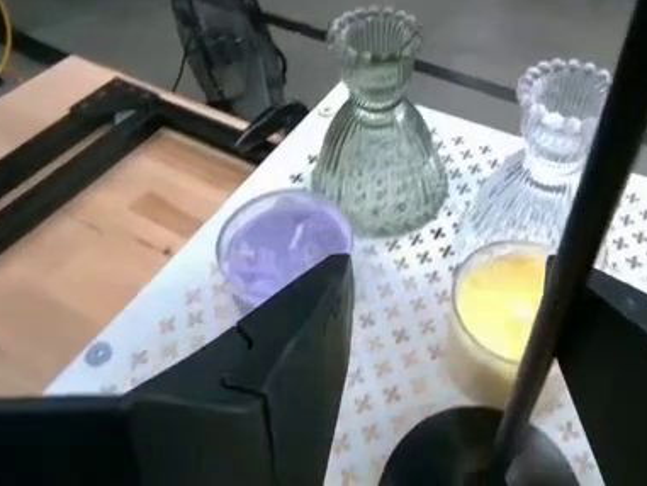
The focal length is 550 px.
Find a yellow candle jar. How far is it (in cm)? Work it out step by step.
Position in the image: (503, 271)
Opposite edges: (482, 401), (505, 243)
Size in pixels = sqrt((505 - 482)^2 + (401 - 243)^2) = 160 px
True size ≈ 5.9 cm
Depth = focal length * true size / size in pixels = 550 * 5.9 / 160 = 20.3 cm
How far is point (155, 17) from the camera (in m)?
2.260
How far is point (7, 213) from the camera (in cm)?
45.4
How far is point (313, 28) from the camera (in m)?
2.257
